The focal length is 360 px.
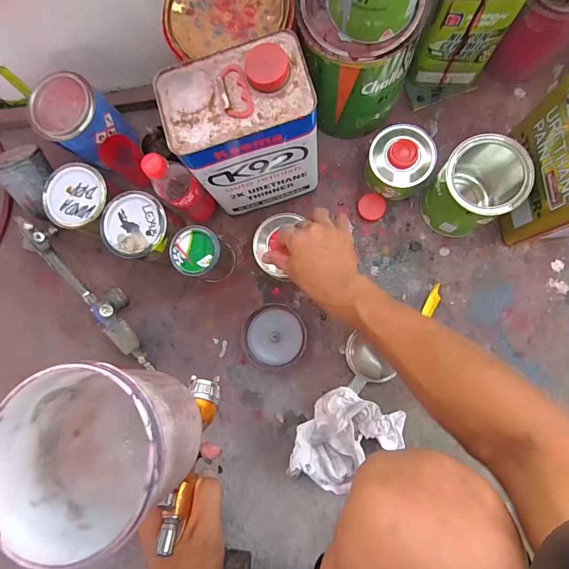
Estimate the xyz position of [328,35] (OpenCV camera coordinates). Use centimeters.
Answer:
(5.6, -32.0, 46.4)

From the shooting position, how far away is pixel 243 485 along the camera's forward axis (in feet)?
1.95

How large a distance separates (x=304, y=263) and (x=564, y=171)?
327mm

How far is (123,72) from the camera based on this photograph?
660 mm

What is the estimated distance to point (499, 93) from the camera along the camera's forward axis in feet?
2.03

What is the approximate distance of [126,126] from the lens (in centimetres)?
64.6

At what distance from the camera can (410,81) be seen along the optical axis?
63.2 centimetres

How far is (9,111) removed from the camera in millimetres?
708

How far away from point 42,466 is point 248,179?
384 mm

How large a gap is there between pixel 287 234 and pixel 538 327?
43.3cm

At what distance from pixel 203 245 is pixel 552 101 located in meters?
0.49

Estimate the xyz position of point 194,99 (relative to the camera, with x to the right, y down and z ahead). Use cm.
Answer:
(-10.1, -20.6, 40.3)

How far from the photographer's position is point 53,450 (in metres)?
0.24

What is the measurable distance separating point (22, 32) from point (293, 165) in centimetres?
47.0

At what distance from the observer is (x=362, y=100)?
0.53 meters

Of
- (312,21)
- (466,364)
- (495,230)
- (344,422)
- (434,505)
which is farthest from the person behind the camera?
(495,230)

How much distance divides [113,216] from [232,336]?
269 millimetres

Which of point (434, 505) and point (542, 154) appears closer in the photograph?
point (434, 505)

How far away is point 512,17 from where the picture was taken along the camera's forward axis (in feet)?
1.59

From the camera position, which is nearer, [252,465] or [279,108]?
[279,108]

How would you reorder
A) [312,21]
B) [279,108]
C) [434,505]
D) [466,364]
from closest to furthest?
[434,505], [466,364], [279,108], [312,21]

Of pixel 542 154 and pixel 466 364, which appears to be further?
pixel 542 154

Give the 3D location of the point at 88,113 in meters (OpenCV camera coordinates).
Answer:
(-0.300, -0.261, 0.553)
